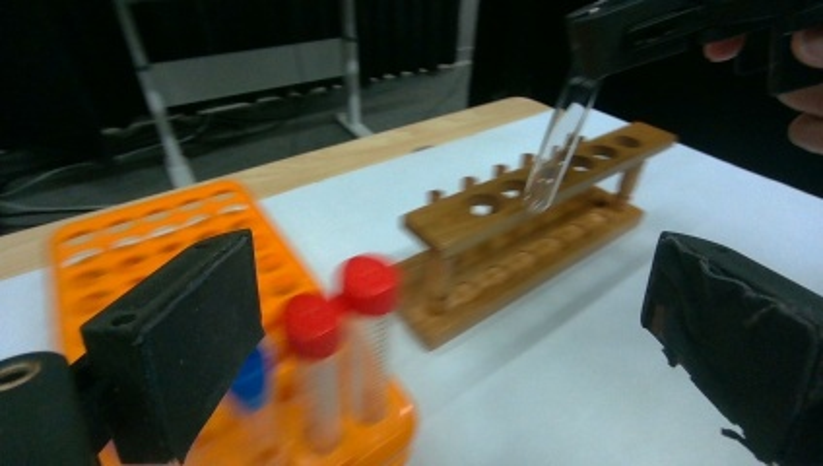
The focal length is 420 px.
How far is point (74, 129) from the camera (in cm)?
135.4
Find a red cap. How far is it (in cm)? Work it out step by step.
Location: (313, 315)
Endpoints: (312, 294), (312, 356)
Size in the image = 356 - 294 = 62 px
True size ~ 1.9 cm
Depth = focal length * true size / size in the image = 420 * 1.9 / 62 = 12.9 cm
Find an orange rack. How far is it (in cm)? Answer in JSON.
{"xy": [113, 247], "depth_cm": 26.4}
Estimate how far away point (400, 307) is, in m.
0.275
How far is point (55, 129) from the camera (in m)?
1.381
